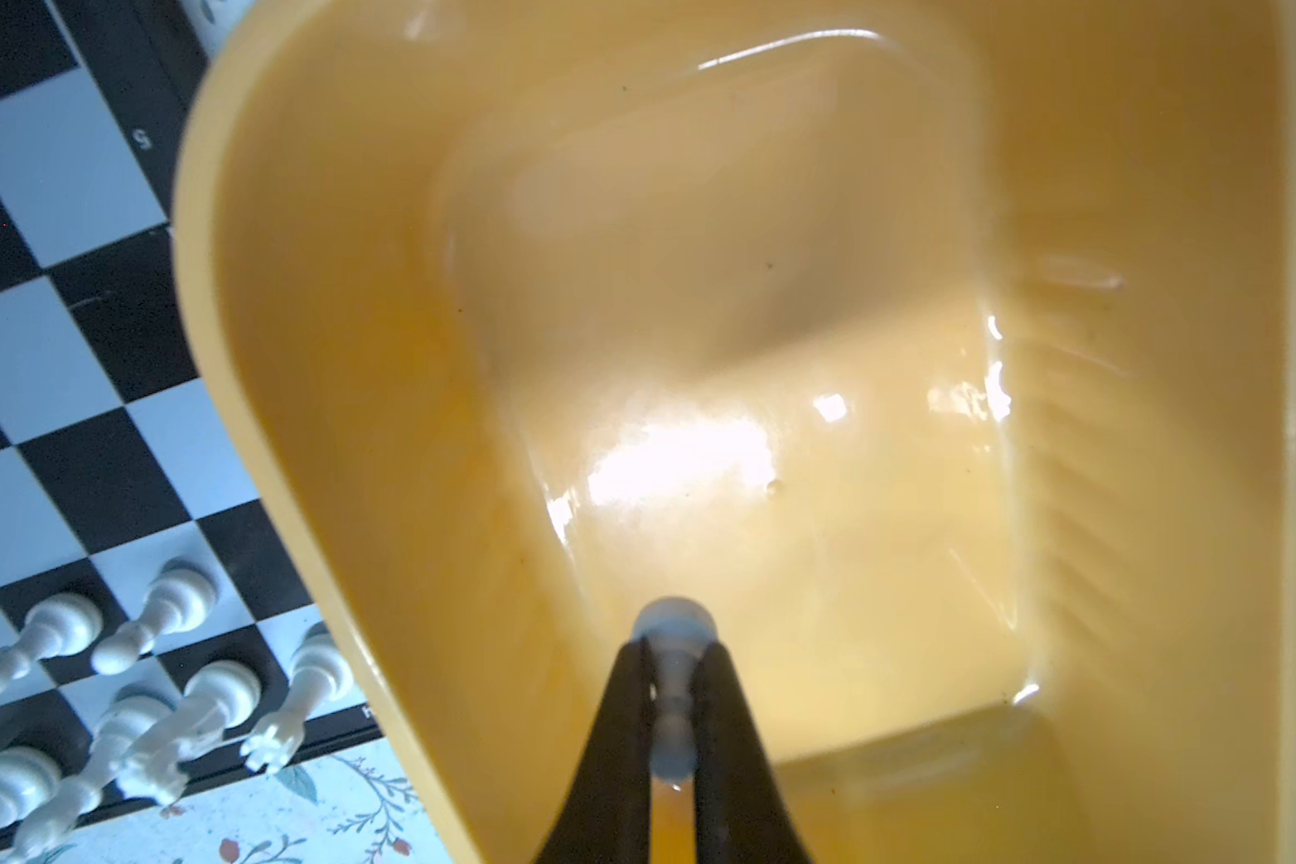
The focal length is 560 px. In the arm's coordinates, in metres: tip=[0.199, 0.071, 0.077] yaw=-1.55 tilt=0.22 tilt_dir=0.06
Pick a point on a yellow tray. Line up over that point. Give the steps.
Yellow tray: pixel (1158, 389)
Spot straight below the gripper: (675, 486)
Error right in the picture ≈ 0.097 m
Error up in the picture ≈ 0.039 m
Picture right, in the arm's axes = (cos(yaw), sin(yaw)) = (cos(-1.55), sin(-1.55)) = (0.021, -1.000)
Picture up, in the arm's axes = (-sin(yaw), cos(yaw)) = (1.000, 0.021)
Move = error right × picture right + error up × picture up = 0.097 × (0.021, -1.000) + 0.039 × (1.000, 0.021) = (0.041, -0.096) m
Goal = tip + move = (0.199, 0.071) + (0.041, -0.096) = (0.240, -0.025) m
Distance to move = √(0.041² + (-0.096)²) = 0.104 m
Lined up before the move (within 0.02 m)? 0.104 ≥ 0.02, so no
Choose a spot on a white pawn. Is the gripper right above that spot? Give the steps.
White pawn: pixel (674, 620)
Spot straight below the gripper: (675, 486)
Error right in the picture ≈ 0.000 m
Error up in the picture ≈ 0.008 m (as if seen from straight overhead; perspective puts the point's pixel below the landing spot)
Picture right, in the arm's axes = (cos(yaw), sin(yaw)) = (cos(-1.55), sin(-1.55)) = (0.021, -1.000)
Picture up, in the arm's axes = (-sin(yaw), cos(yaw)) = (1.000, 0.021)
Move = error right × picture right + error up × picture up = 0.000 × (0.021, -1.000) + 0.008 × (1.000, 0.021) = (0.008, 0.000) m
Goal = tip + move = (0.199, 0.071) + (0.008, 0.000) = (0.207, 0.071) m
Distance to move = √(0.008² + 0.000²) = 0.008 m
Lined up (within 0.02 m)? 0.008 < 0.02, so yes
